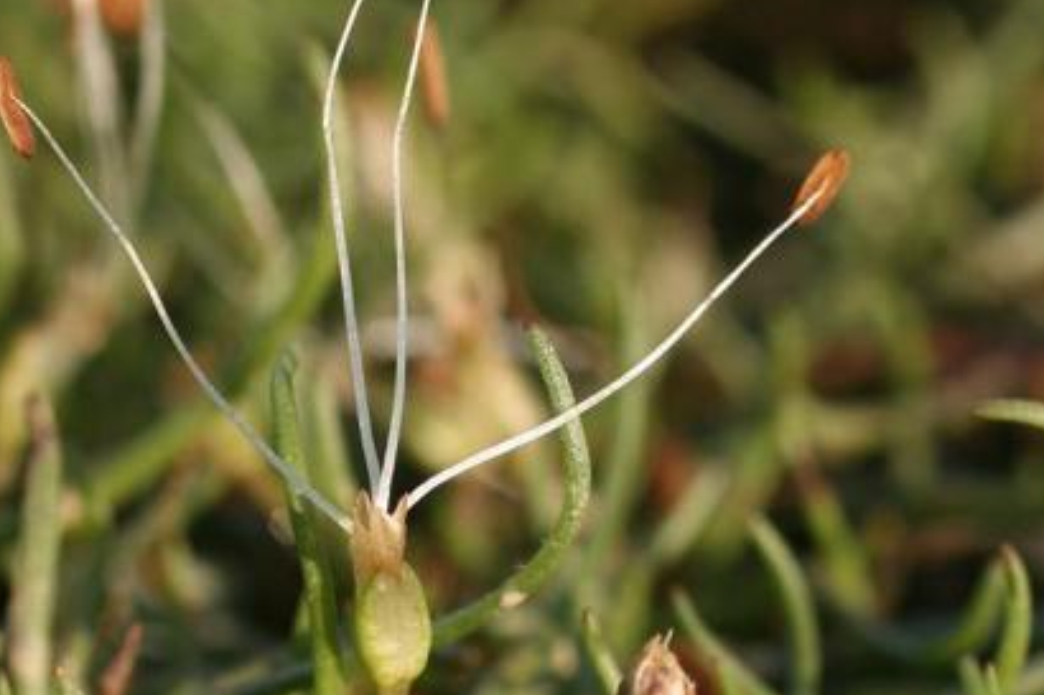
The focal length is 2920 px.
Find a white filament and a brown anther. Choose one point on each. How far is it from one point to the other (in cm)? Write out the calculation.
White filament: at (176, 339), depth: about 6.4 cm
Brown anther: at (434, 77), depth: about 7.9 cm
Difference across the image: about 0.9 cm
Depth difference = 7.9 - 6.4 = 1.5 cm
Straight-line distance = sqrt(difference across the image^2 + depth difference^2) = sqrt(0.9^2 + 1.5^2) = 1.7 cm
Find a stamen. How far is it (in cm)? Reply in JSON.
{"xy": [342, 227], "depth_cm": 6.7}
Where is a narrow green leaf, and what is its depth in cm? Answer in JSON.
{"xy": [564, 520], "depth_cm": 6.4}
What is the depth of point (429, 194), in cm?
10.2
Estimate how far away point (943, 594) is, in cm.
9.0
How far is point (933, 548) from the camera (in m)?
0.090
